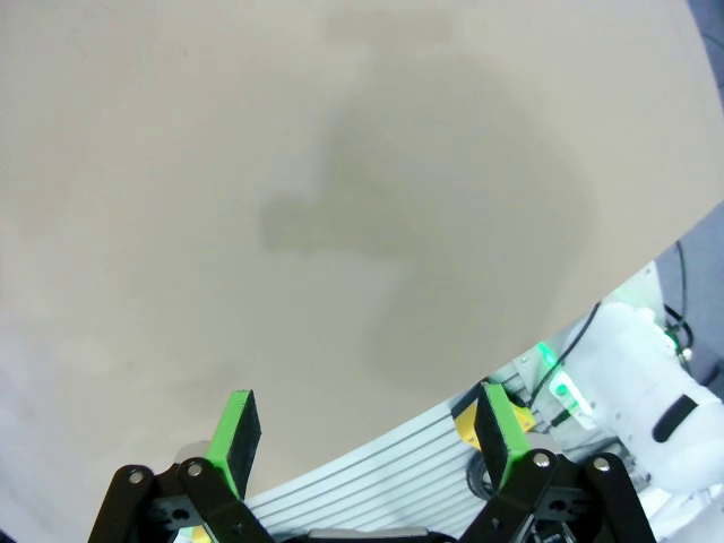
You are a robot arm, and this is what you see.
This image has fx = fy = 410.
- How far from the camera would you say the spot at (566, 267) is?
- 12.0 in
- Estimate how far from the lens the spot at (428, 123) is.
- 9.8 in
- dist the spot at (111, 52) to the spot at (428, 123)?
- 8.6 in
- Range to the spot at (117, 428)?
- 13.1 in
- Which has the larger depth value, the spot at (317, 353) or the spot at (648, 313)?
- The spot at (648, 313)
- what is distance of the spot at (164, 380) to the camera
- 12.3 in
